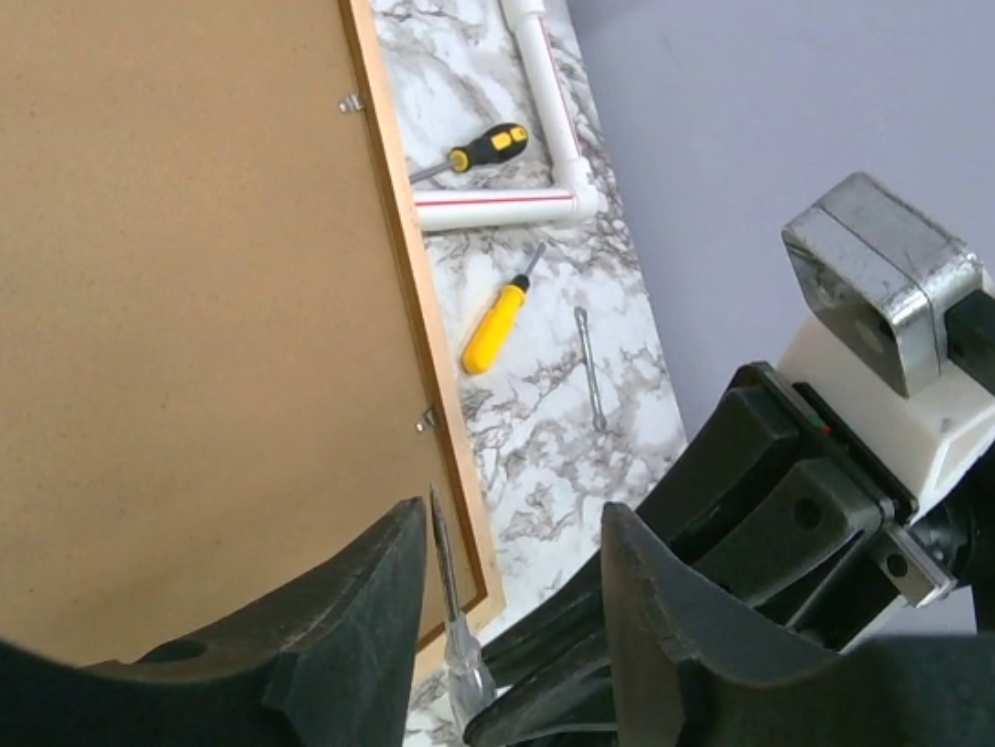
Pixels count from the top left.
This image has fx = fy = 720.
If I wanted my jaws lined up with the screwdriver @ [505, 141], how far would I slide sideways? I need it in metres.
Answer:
left by 0.02 metres
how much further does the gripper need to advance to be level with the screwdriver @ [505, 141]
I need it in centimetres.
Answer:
about 42 centimetres
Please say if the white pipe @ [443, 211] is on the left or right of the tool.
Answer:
left
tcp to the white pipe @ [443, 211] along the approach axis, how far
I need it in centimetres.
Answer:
about 31 centimetres
